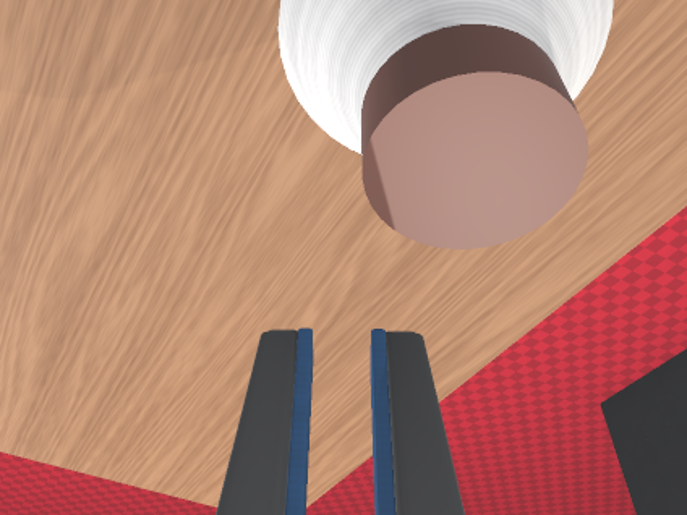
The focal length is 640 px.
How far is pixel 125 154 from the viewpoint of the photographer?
0.791 feet

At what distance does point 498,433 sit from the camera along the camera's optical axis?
2.103m

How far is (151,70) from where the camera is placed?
0.215 m

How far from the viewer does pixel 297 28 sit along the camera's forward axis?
10.6 centimetres

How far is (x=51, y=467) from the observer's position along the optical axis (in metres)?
2.310

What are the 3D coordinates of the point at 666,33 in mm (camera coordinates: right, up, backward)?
(105, 73, -205)

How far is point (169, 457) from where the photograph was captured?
411 millimetres

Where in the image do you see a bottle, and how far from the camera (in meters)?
(446, 23), 0.087 meters

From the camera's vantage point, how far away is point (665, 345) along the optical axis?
176.6cm

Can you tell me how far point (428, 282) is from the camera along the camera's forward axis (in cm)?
29.2
